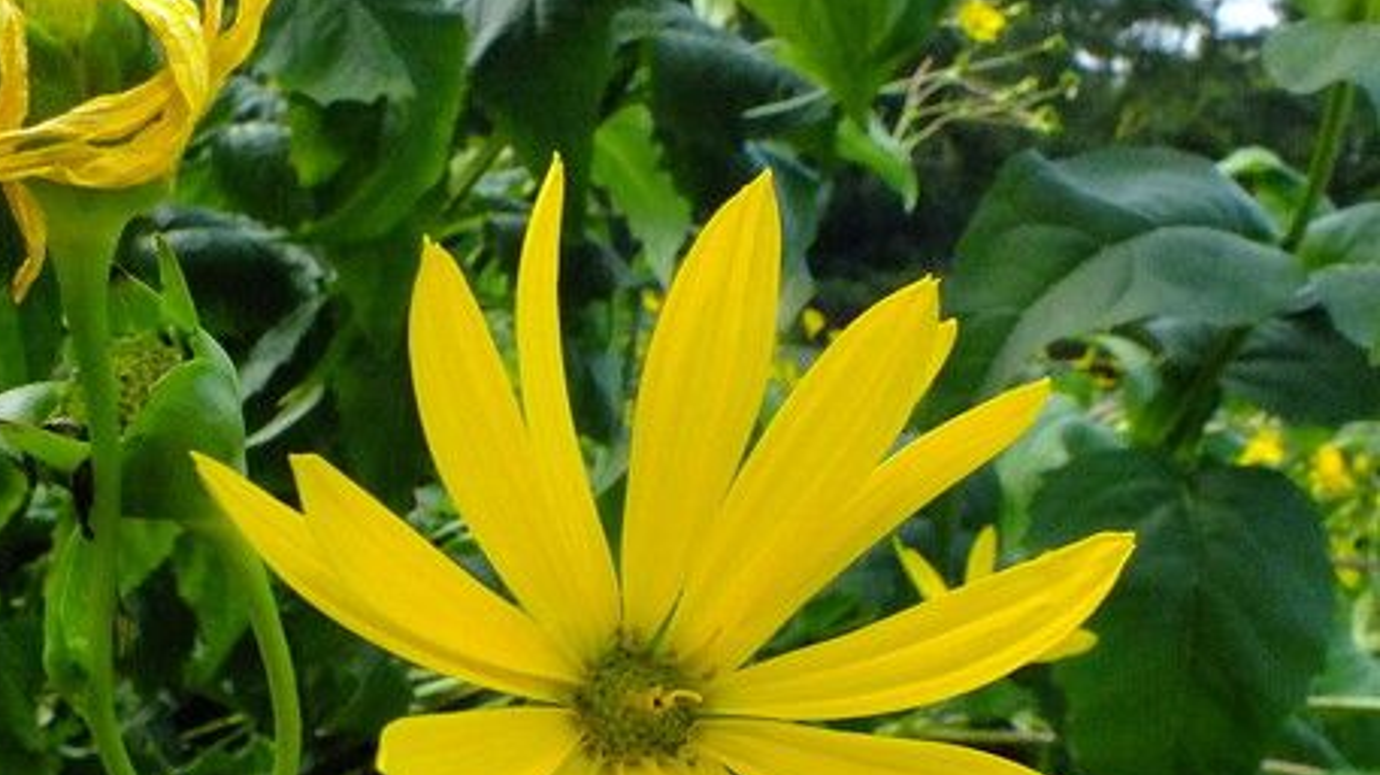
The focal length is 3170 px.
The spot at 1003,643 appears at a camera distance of 246 mm.
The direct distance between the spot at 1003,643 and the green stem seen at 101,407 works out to 72 mm.
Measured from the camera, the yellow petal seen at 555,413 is 250 mm away.
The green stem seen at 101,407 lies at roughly 239 mm from the camera.
